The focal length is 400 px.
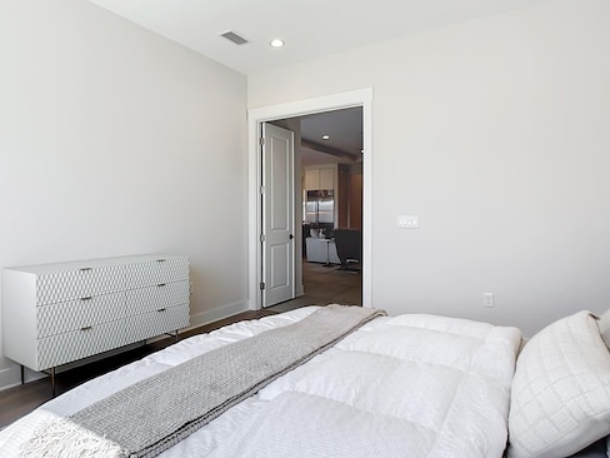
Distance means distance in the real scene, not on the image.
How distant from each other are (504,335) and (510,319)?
6.36ft

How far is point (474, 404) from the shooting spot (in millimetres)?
1174

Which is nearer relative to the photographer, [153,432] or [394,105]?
[153,432]

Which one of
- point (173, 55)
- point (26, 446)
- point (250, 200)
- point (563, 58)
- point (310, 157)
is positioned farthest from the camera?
point (310, 157)

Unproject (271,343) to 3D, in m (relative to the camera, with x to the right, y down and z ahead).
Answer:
(-0.14, 0.47, 1.70)

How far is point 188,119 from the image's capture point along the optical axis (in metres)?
3.96

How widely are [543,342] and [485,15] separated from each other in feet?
10.0

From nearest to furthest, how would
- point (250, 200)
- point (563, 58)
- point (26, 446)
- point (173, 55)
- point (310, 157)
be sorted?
point (26, 446), point (563, 58), point (173, 55), point (250, 200), point (310, 157)

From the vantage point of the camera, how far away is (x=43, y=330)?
8.16 feet

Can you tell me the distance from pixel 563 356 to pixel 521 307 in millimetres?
2482

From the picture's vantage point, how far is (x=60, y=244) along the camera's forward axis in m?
2.96

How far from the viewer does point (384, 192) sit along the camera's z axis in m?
3.95

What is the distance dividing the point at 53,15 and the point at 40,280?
1.94 meters

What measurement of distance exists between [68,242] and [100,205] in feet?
1.24

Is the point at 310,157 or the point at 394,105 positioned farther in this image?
the point at 310,157

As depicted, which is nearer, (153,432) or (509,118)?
(153,432)

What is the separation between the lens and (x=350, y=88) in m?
4.07

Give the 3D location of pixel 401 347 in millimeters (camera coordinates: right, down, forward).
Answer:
(388, 473, 1682)

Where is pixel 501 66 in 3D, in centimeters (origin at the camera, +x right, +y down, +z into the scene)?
(164, -136, 338)

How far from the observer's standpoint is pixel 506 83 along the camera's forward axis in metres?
3.37

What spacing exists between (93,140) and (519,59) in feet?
11.6

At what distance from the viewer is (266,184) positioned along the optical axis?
489 cm

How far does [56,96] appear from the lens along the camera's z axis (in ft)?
9.47
